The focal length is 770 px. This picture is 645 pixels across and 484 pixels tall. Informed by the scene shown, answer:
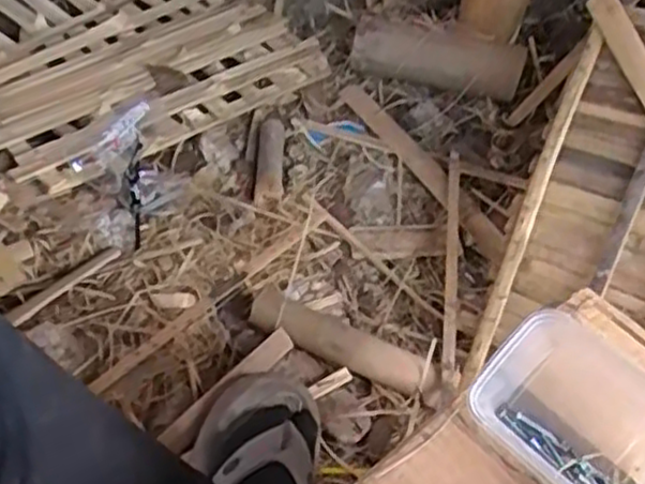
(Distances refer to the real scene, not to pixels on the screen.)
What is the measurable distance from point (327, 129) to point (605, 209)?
45.8 cm

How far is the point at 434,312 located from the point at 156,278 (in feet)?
1.13

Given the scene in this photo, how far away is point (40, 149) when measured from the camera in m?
0.97

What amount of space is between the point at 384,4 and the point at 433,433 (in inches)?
36.63

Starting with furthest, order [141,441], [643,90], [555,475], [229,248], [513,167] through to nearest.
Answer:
1. [513,167]
2. [229,248]
3. [643,90]
4. [141,441]
5. [555,475]

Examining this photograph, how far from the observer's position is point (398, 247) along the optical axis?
1.01 metres

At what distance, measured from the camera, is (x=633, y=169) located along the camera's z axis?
0.83 metres

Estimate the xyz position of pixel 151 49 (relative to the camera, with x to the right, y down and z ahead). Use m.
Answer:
(-0.265, -0.298, 1.184)

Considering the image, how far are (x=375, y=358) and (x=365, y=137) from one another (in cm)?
39.0

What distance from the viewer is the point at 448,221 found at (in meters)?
0.99

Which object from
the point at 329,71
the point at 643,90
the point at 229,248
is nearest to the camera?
the point at 643,90

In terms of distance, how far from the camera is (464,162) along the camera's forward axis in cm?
108.7

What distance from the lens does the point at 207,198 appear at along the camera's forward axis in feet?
3.36

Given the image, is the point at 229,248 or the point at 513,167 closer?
the point at 229,248

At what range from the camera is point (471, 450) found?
0.45m

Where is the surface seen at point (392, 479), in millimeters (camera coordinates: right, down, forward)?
(39, 132, 434)

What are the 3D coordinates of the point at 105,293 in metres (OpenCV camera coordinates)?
(-0.250, 0.060, 0.886)

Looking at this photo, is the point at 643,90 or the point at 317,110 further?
the point at 317,110

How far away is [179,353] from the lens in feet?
2.80

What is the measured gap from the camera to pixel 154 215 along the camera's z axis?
0.98 meters

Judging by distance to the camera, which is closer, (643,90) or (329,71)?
(643,90)

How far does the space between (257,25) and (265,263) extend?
0.52 meters

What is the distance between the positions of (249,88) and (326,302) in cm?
40.0
